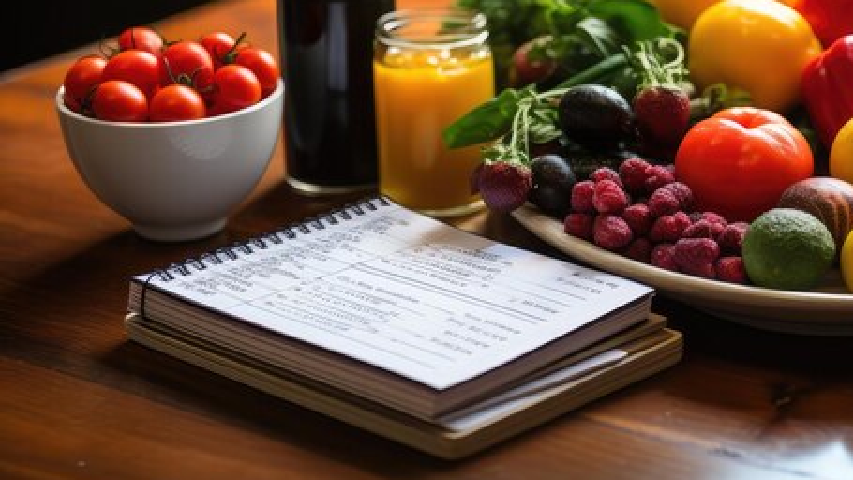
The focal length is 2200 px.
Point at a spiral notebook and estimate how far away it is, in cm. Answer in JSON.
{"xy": [404, 325], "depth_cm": 109.4}
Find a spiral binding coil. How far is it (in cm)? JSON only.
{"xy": [261, 242], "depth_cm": 119.3}
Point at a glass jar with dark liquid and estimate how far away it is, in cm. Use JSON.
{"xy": [330, 79], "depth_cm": 133.4}
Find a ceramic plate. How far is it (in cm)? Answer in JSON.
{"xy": [829, 295], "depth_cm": 110.6}
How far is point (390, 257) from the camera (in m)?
1.180
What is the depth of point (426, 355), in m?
1.061
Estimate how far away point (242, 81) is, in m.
1.247
